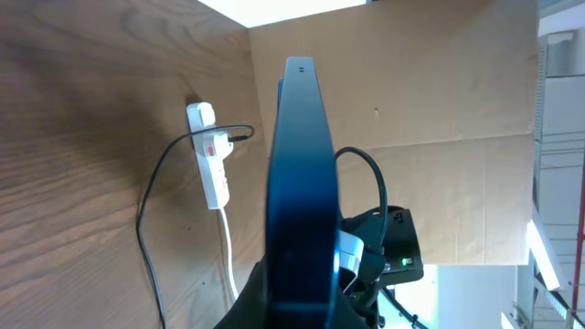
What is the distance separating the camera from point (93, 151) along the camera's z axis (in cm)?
33.9

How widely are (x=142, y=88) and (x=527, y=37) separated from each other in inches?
34.93

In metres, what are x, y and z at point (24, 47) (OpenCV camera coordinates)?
(-0.254, -0.111, 0.276)

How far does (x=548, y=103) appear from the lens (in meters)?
2.930

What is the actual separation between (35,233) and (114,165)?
115 mm

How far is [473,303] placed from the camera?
3670mm

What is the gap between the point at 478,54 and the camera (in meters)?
0.769

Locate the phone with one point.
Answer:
(301, 184)

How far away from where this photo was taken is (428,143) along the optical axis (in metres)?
0.857

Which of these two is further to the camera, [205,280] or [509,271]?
[509,271]

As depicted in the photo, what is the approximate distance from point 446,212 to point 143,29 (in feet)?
2.935

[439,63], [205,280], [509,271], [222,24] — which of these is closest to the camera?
[205,280]

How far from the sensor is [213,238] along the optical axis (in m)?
0.594

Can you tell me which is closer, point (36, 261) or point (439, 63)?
point (36, 261)

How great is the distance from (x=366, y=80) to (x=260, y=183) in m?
0.432

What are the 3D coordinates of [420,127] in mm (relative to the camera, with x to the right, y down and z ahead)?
(362, -107, 850)

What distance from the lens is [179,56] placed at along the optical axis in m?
0.531

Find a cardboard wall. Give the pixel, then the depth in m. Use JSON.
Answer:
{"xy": [420, 83], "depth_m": 0.820}

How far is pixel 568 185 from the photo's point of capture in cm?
306.7
